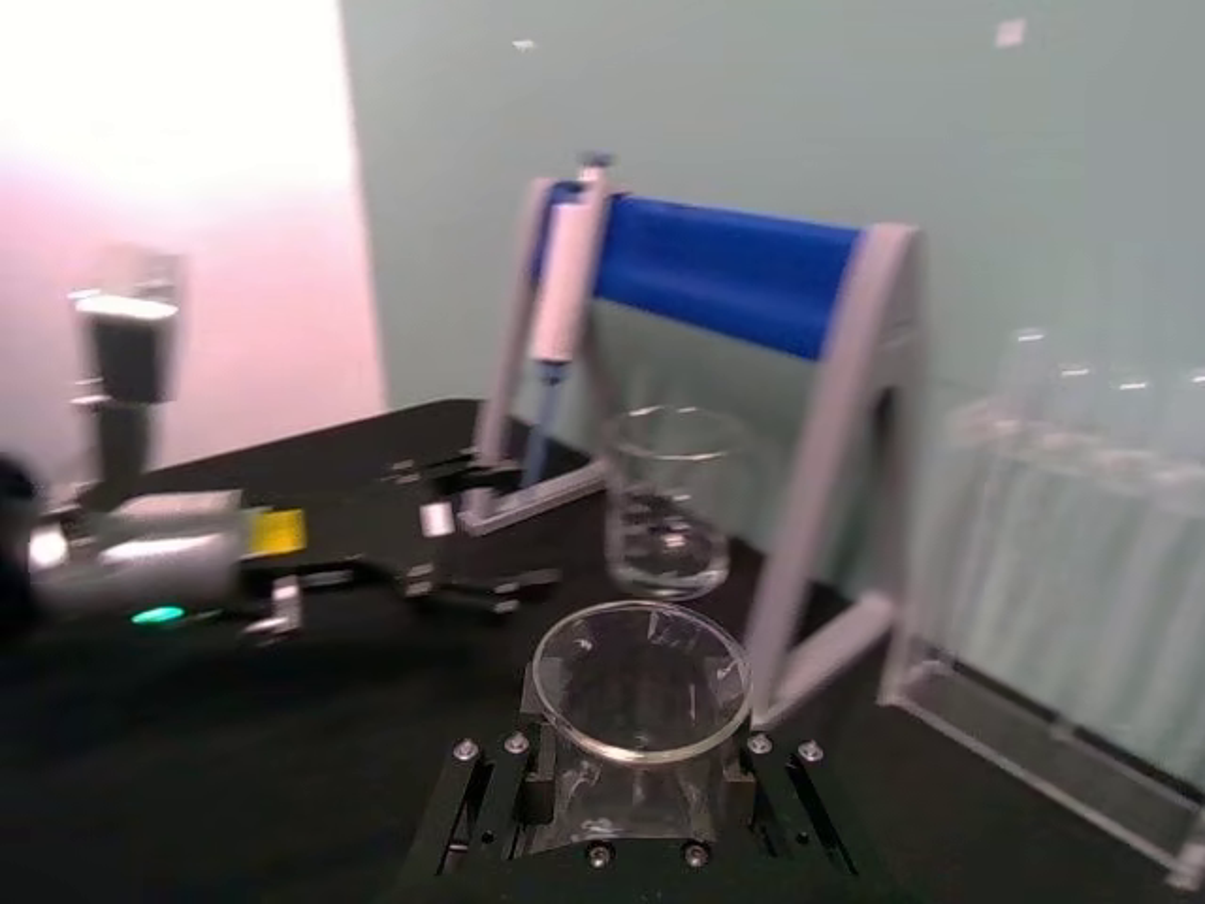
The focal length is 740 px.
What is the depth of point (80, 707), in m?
0.42
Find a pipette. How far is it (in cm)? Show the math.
Position in the image: (578, 221)
Opposite edges: (535, 315), (583, 324)
Apparent span = sqrt((583 - 535)^2 + (324 - 315)^2) = 49 px
Real span ≈ 3.3 cm
Depth = focal length * real span / apparent span = 740 * 3.3 / 49 = 49.8 cm
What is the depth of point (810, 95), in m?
0.46
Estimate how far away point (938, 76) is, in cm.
39.8
